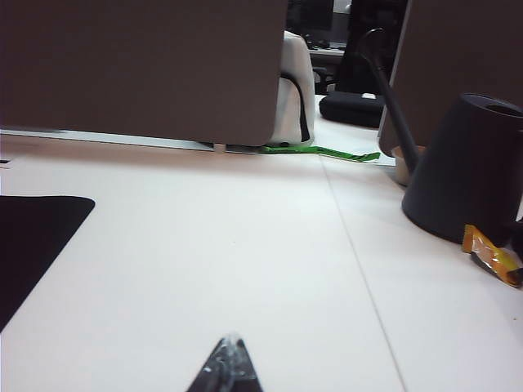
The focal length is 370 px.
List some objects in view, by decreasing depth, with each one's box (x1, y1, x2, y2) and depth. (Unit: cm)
1. computer monitor: [287, 0, 333, 34]; 353.1 cm
2. black office chair: [314, 0, 407, 127]; 110.1 cm
3. white bag: [267, 32, 315, 146]; 73.9 cm
4. green strap: [260, 146, 381, 162]; 73.6 cm
5. beige cup: [391, 146, 426, 186]; 64.5 cm
6. computer monitor: [0, 0, 285, 145]; 64.4 cm
7. computer monitor: [379, 0, 523, 154]; 62.3 cm
8. black kettle: [357, 29, 523, 245]; 45.9 cm
9. orange snack wrapper: [463, 225, 523, 287]; 43.1 cm
10. black mouse pad: [0, 196, 95, 332]; 42.0 cm

